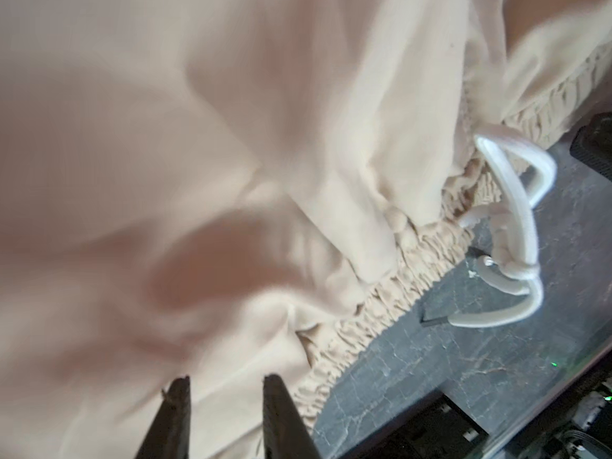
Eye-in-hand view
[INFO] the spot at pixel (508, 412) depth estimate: 343 millimetres
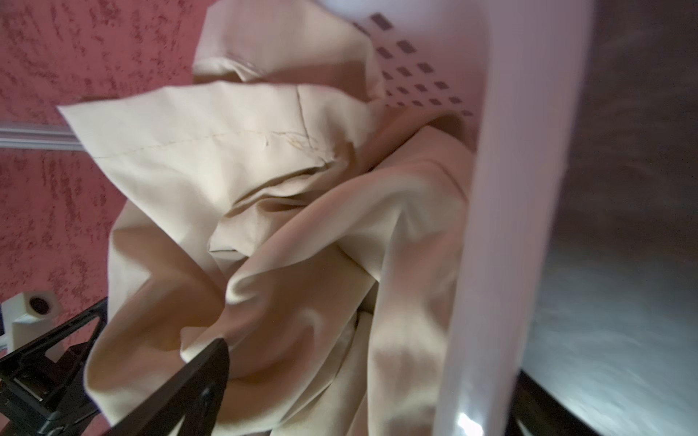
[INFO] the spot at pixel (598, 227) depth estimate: 108 millimetres
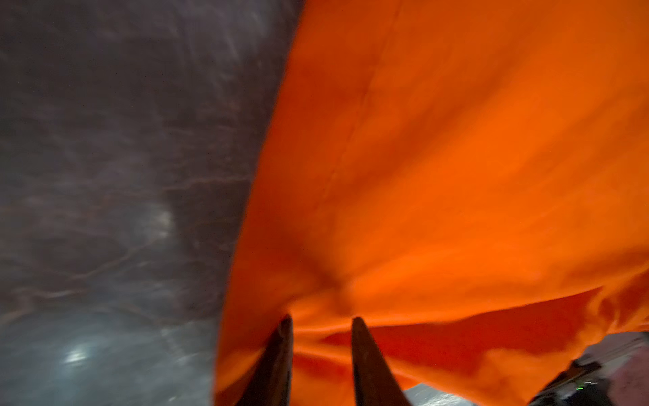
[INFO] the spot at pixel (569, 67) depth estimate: 69 millimetres
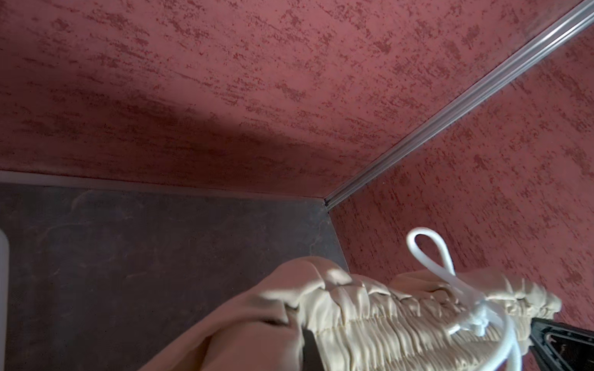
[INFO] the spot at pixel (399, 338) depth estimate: 110 millimetres
